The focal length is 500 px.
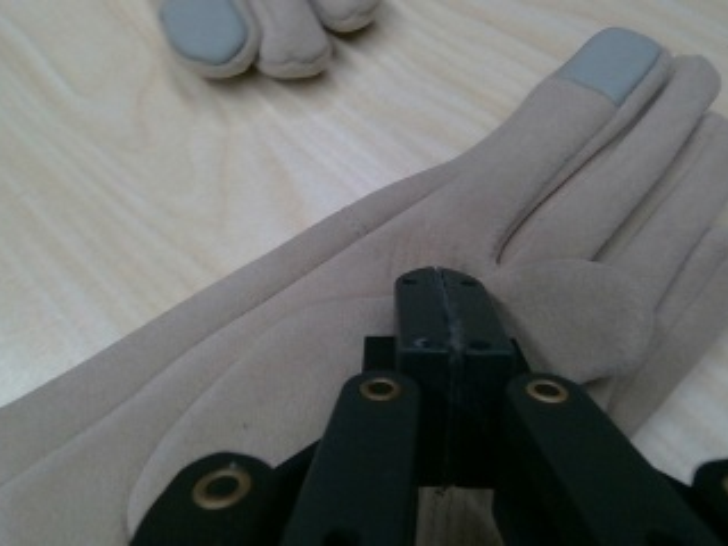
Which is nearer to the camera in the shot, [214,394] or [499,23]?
[214,394]

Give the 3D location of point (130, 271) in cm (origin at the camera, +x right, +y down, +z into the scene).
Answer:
(-6.1, 0.0, 13.2)

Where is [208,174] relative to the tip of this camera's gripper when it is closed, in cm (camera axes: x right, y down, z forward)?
(-5.8, -3.5, 3.1)

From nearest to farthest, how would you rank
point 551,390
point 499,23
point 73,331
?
point 551,390, point 73,331, point 499,23

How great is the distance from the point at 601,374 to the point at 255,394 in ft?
0.206

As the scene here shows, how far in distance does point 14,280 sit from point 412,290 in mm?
110

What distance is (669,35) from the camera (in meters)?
0.152

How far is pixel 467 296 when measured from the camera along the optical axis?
0.289 ft

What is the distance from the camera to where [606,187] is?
109mm

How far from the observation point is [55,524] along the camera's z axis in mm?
84

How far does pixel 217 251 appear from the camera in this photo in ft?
0.435

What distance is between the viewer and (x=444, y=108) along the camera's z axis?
0.148m

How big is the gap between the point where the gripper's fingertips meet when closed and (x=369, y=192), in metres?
0.038

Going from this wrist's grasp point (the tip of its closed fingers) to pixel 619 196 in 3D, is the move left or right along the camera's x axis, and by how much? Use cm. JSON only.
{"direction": "right", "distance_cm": 4.3}

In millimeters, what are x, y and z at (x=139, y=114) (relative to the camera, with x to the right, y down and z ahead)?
(-69, -49, 155)

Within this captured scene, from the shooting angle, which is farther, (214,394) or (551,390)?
(214,394)

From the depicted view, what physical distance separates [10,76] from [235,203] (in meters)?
0.097

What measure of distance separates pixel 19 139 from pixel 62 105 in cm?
1.6

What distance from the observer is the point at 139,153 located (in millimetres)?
148

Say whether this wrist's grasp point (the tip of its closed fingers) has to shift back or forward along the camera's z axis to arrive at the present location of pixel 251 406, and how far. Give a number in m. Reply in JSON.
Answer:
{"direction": "back", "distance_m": 0.023}

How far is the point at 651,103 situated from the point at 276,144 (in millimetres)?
104

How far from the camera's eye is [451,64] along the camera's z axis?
0.155 m

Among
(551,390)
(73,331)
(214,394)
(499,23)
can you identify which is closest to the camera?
(551,390)

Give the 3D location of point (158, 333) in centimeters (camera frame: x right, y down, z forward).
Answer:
(-4.1, 1.2, 10.0)

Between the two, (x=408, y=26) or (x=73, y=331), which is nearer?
(x=73, y=331)

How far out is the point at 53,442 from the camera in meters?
0.092
